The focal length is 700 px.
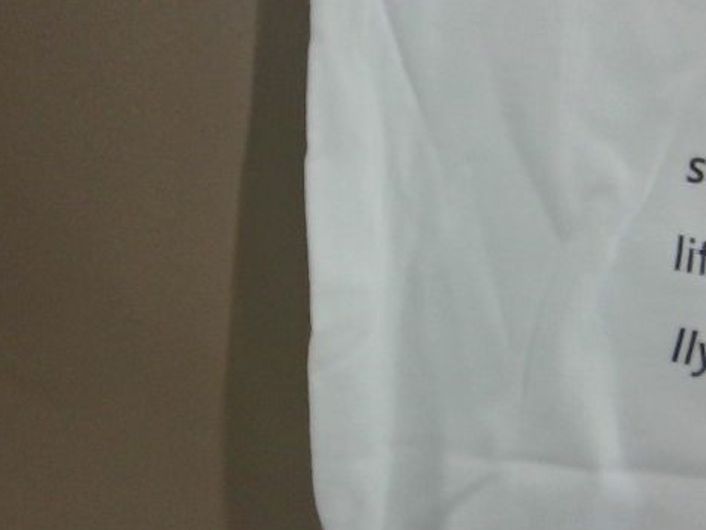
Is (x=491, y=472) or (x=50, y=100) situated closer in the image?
(x=50, y=100)

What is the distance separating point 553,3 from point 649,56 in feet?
0.089

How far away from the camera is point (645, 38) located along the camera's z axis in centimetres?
17.3

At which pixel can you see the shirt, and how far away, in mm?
[503, 330], 173 mm

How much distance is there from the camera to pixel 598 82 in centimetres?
17.2

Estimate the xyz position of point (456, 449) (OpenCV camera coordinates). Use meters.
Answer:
(0.025, 0.045, 0.174)

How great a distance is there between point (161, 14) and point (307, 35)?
0.034 m

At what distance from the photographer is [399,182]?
6.55 inches

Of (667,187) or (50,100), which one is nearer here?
(50,100)

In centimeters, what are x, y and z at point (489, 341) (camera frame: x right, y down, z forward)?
(3.3, 1.8, 17.3)

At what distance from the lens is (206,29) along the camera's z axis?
0.158m

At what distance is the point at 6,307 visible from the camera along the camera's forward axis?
156 mm

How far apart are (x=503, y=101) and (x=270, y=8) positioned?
0.195 feet

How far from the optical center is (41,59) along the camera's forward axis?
15.3 centimetres

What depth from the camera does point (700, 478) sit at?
0.181 m

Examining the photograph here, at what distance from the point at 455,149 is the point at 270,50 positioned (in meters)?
0.050

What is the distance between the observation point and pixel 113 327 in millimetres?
160
